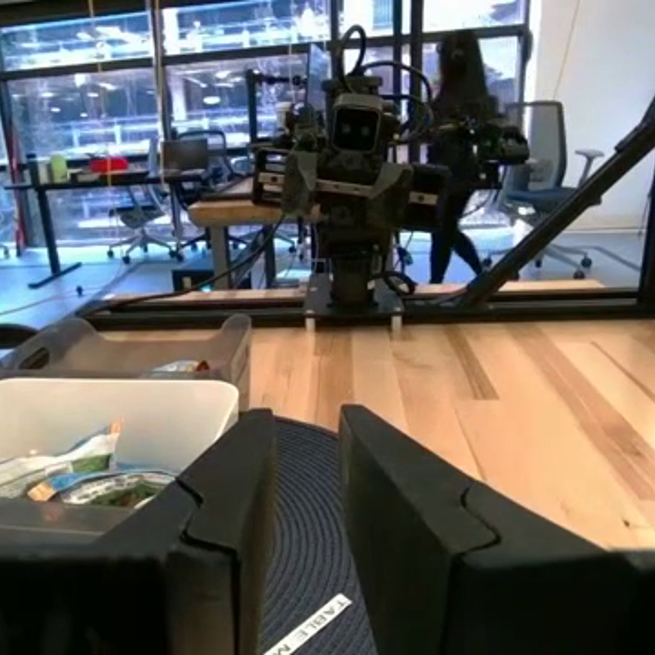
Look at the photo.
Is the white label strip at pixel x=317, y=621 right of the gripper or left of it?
right

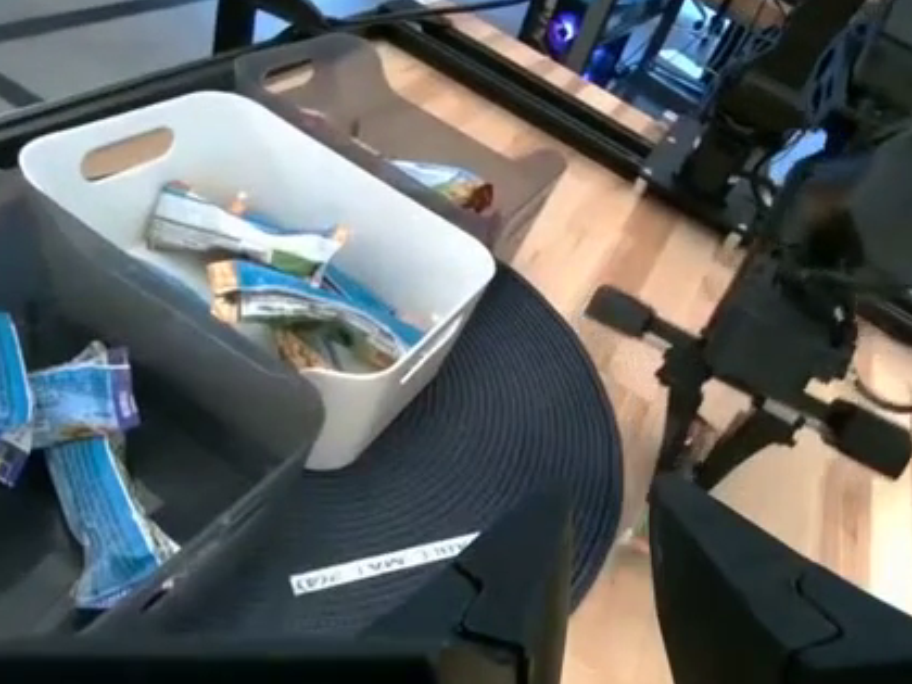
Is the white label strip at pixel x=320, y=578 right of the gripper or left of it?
left

